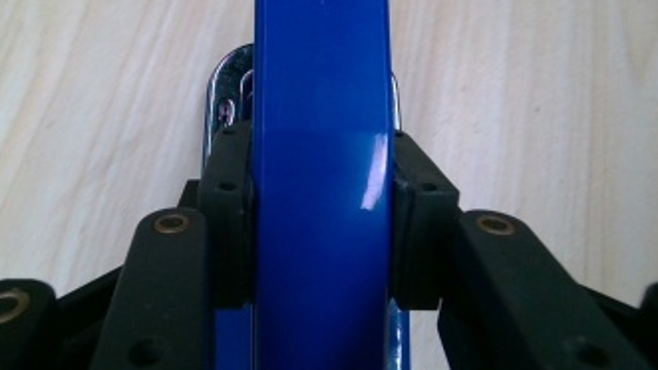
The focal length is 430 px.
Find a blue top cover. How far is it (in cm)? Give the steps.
Location: (323, 68)
Edge pixels: (253, 163), (390, 163)
Span in the image = 390 - 253 = 137 px
Actual span ≈ 2.4 cm
Distance from the camera = focal length · actual span / span in the image = 430 · 2.4 / 137 = 7.5 cm
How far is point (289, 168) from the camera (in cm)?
7.6
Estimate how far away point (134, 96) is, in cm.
13.8
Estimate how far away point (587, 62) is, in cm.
14.2
